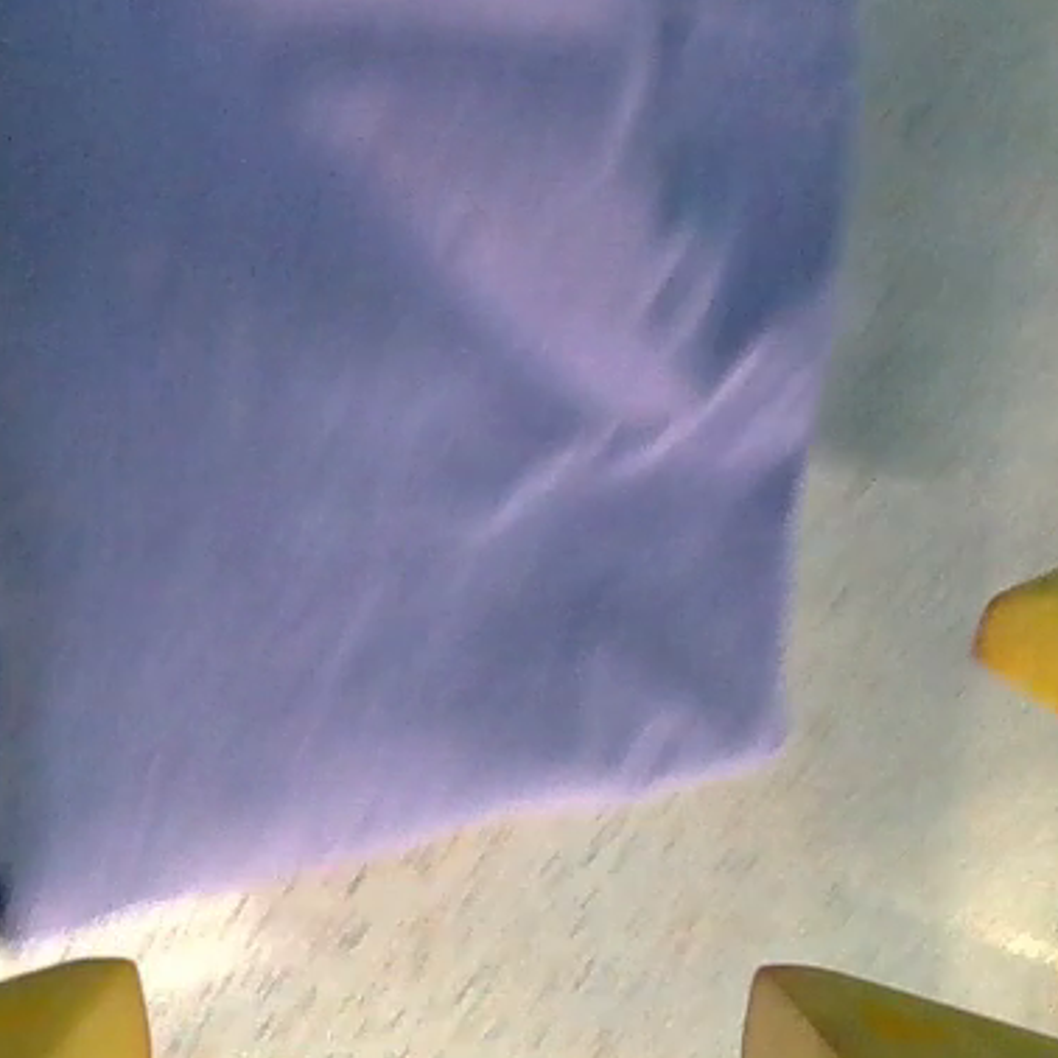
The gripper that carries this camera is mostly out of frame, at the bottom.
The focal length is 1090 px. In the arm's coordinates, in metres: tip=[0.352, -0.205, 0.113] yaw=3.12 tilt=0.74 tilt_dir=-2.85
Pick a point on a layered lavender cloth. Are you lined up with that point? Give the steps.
Layered lavender cloth: pixel (362, 303)
Spot straight below the gripper: (79, 763)
Offset right in the picture ≈ 0.050 m
Offset up in the picture ≈ 0.062 m
Picture right, in the arm's axes = (cos(yaw), sin(yaw)) = (cos(3.12), sin(3.12)) = (-1.000, 0.022)
Picture up, in the arm's axes = (-sin(yaw), cos(yaw)) = (-0.022, -1.000)
Move = offset right × picture right + offset up × picture up = 0.050 × (-1.000, 0.022) + 0.062 × (-0.022, -1.000) = (-0.051, -0.061) m
Target = tip + move = (0.352, -0.205) + (-0.051, -0.061) = (0.301, -0.266) m
Length of the move = √((-0.051)² + (-0.061)²) = 0.080 m
Lined up (within 0.02 m)? 0.080 ≥ 0.02, so no
